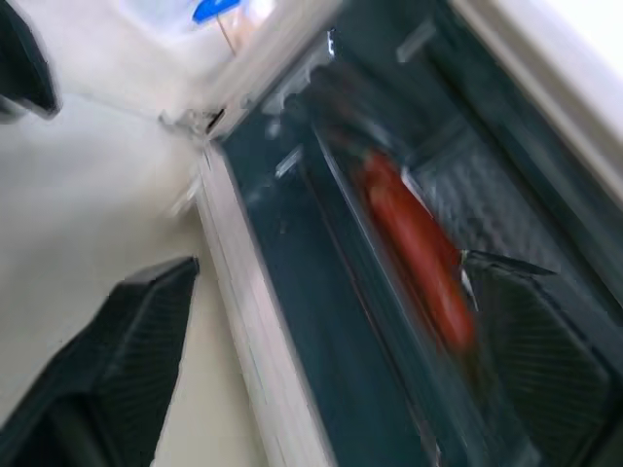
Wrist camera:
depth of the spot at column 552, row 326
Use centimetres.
Looking through the camera, the spot at column 552, row 326 is about 6.7 centimetres away.
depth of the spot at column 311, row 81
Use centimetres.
Looking through the camera, the spot at column 311, row 81 is about 23.5 centimetres away.
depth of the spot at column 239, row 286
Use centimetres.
Looking through the camera, the spot at column 239, row 286 is about 21.7 centimetres away.
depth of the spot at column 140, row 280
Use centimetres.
Looking through the camera, the spot at column 140, row 280 is about 7.8 centimetres away.
